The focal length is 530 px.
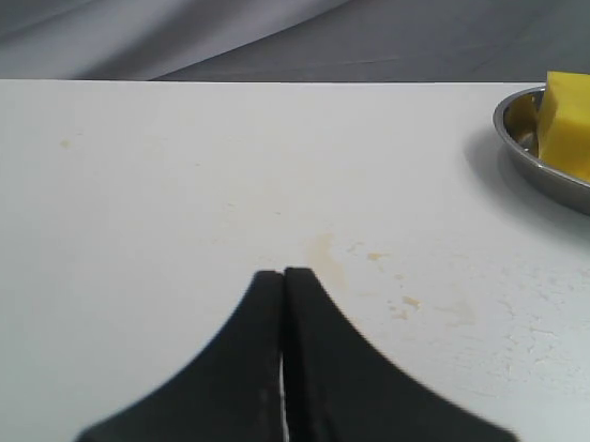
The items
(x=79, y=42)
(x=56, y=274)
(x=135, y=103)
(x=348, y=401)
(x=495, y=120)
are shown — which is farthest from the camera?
(x=79, y=42)

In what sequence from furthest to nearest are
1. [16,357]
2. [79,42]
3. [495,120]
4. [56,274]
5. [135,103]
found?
[79,42]
[135,103]
[495,120]
[56,274]
[16,357]

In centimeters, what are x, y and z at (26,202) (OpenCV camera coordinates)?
(-23.4, -1.6, 45.4)

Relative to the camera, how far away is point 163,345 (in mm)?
332

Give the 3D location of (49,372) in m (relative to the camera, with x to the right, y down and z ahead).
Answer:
(-0.145, 0.089, 0.316)

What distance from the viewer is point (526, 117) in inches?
21.67

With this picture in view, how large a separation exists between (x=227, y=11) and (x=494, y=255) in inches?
32.97

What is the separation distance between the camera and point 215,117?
58.8 cm

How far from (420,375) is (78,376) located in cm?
19.9

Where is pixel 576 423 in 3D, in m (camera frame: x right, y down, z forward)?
(0.148, 0.106, 0.293)

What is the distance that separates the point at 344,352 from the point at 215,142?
0.478 metres

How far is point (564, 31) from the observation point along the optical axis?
1081 millimetres

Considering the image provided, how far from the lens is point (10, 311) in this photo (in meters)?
0.354

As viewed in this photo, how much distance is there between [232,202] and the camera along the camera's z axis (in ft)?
1.486

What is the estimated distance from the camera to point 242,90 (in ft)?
2.125

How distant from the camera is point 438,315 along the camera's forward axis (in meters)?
0.353

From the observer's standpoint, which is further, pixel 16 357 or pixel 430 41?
pixel 430 41

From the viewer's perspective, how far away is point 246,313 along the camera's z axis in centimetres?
9.5

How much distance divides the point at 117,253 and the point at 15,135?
25.1cm

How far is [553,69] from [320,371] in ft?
4.061

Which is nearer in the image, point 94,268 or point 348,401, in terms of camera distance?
point 348,401

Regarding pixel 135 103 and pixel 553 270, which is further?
pixel 135 103

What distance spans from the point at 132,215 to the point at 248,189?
10.3cm
